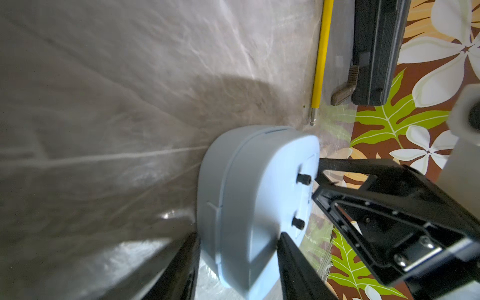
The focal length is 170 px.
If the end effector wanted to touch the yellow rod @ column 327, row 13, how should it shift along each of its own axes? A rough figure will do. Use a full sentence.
To land the fingertips on the yellow rod @ column 327, row 13, translate the gripper 9 centimetres right, 13 centimetres up and 16 centimetres forward.
